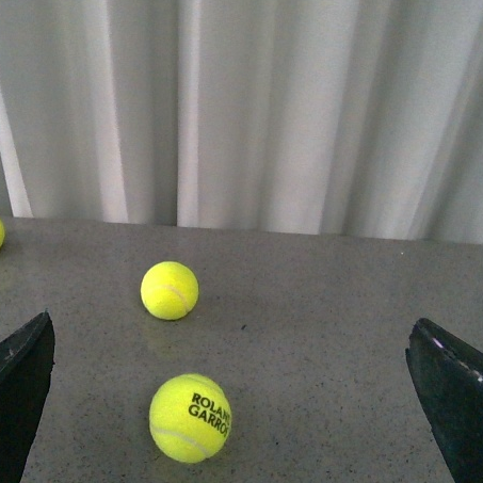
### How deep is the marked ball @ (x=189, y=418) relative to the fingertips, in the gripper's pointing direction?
Approx. 0.135 meters.

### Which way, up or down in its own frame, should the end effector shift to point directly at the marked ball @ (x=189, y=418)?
Down.

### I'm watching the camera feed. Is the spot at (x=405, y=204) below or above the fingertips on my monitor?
Above.

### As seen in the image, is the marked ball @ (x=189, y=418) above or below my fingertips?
Below.

